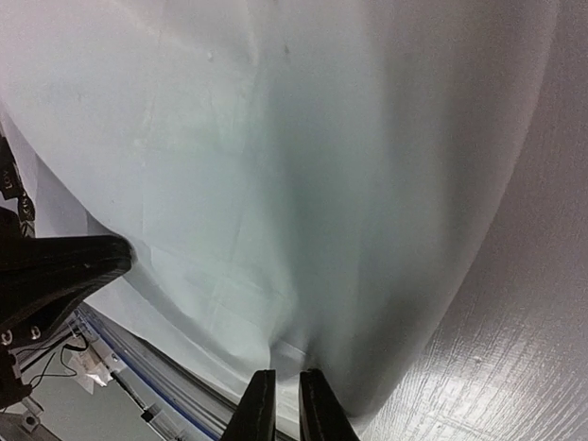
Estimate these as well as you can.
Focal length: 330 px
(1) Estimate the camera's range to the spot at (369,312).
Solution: From the lens, the spot at (369,312) is about 6.4cm away.
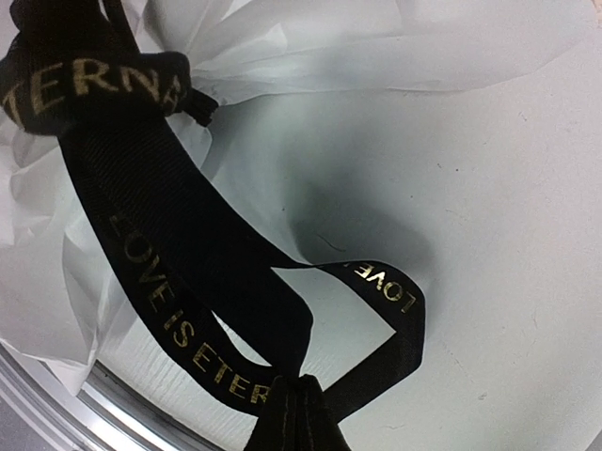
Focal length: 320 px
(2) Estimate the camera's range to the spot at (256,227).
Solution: From the lens, the spot at (256,227) is about 16.6cm away.
